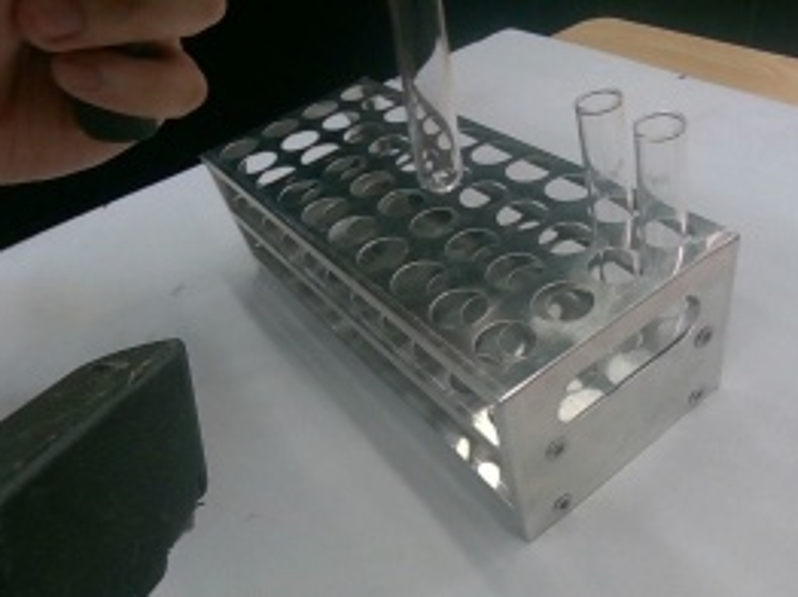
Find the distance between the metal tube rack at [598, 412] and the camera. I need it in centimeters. About 21.4cm from the camera.
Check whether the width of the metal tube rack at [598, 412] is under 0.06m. No.
